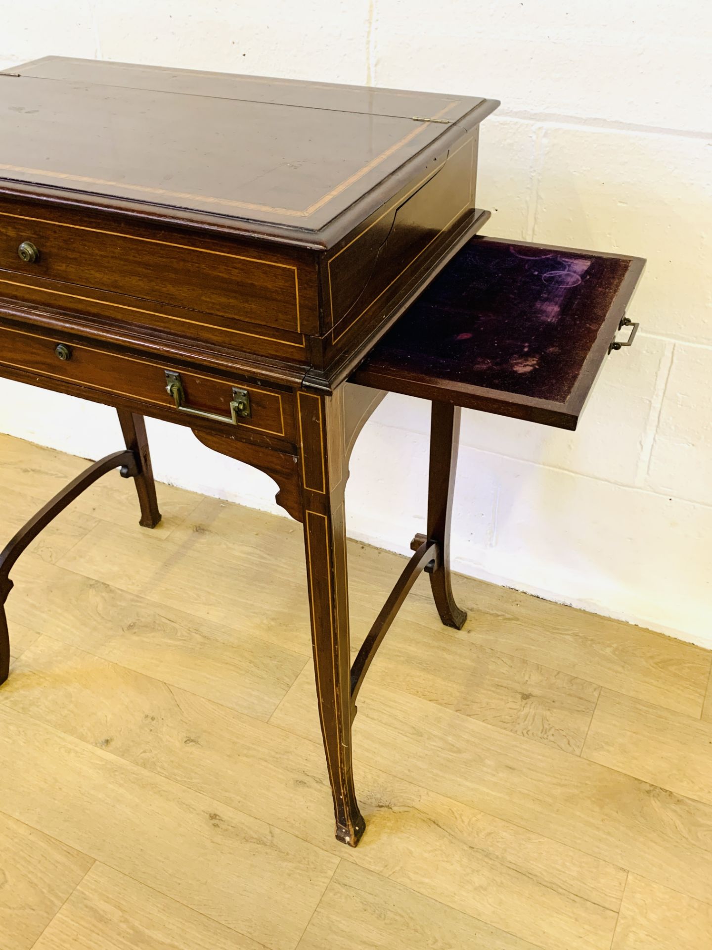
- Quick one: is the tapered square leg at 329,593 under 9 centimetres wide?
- yes
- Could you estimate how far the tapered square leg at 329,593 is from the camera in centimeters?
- 159 centimetres
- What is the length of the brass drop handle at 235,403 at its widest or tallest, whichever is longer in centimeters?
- 10 centimetres
